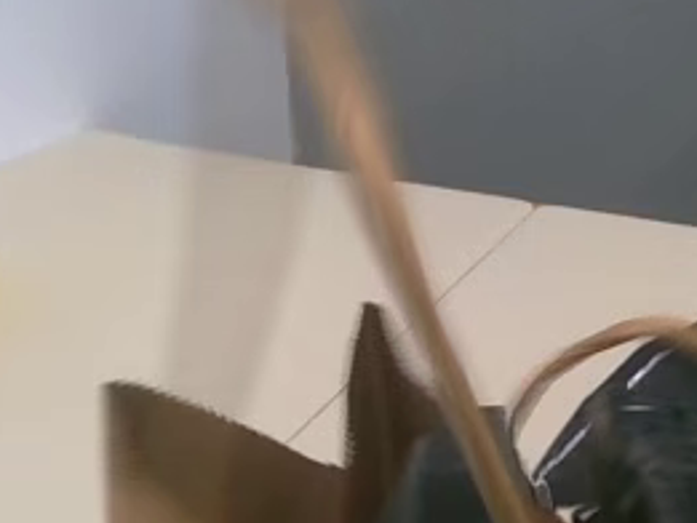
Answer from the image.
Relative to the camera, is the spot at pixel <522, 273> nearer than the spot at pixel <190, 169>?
Yes.

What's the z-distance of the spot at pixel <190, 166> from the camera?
32.4 in.

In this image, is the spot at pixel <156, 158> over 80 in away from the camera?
No.

